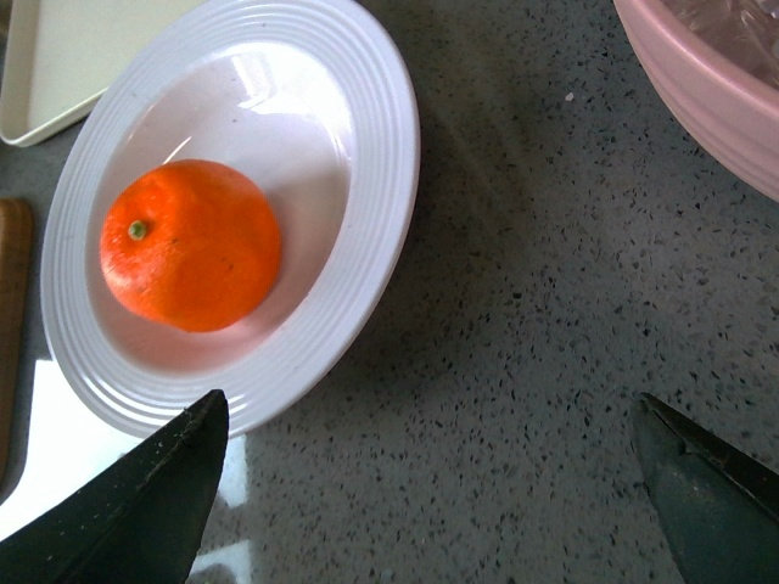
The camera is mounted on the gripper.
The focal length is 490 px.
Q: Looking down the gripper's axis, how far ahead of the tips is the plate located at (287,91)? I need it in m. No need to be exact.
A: 0.17 m
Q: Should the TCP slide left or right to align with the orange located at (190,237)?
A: left
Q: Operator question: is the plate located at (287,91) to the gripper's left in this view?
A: yep
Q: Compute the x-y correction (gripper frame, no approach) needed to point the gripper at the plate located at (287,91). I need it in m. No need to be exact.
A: 0.06 m to the left and 0.04 m up
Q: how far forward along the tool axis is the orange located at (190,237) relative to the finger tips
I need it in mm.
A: 92 mm
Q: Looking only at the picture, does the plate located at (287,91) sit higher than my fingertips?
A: yep
